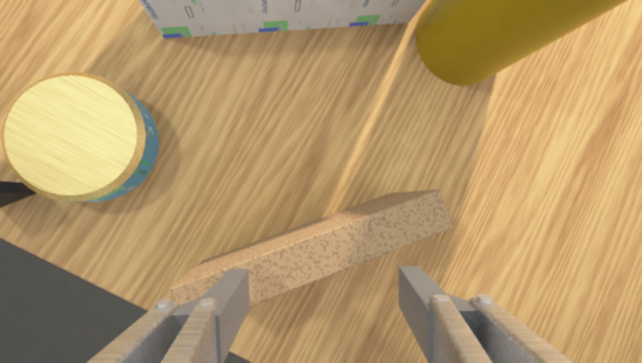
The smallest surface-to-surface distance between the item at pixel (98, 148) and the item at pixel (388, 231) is 0.07 m.
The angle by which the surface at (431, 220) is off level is 0°.
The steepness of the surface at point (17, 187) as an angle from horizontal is 90°.
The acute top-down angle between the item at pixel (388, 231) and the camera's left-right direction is 19°.
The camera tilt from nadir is 9°.
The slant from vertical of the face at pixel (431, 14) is 1°.
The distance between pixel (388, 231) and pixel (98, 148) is 0.19 m.
